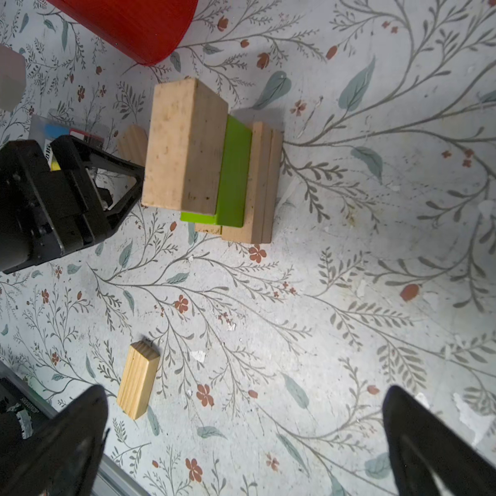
After a vertical cut through the gripper's center, which piece, right or left, should I keep to hold on to the plain pale wood block at pixel x=142, y=360?
a: right b: left

b

Passing an item from the spot of the plain pale wood block at pixel x=142, y=360 to the spot of the green block at pixel x=231, y=202, which image direction does it move: right or left?
a: left b: right

b

Counting pixel rows from the top of the image, which of the grooved pale wood block at pixel x=250, y=233 or the plain pale wood block at pixel x=142, y=360 has the lower row index?
a: the plain pale wood block b: the grooved pale wood block

b

If you spun the picture half a turn, which of the grooved pale wood block at pixel x=250, y=233 or the plain pale wood block at pixel x=142, y=360 would sit higher in the frame?
a: the plain pale wood block b: the grooved pale wood block

a

Suppose the plain pale wood block at pixel x=142, y=360 and the green block at pixel x=231, y=202 were aligned directly in front of the lens, one behind the other. Which would be hidden, the green block at pixel x=231, y=202 or the plain pale wood block at pixel x=142, y=360?
a: the green block b: the plain pale wood block

b

Would it be correct to say the plain pale wood block at pixel x=142, y=360 sits farther from the lens than the green block at pixel x=231, y=202?
a: no b: yes

b

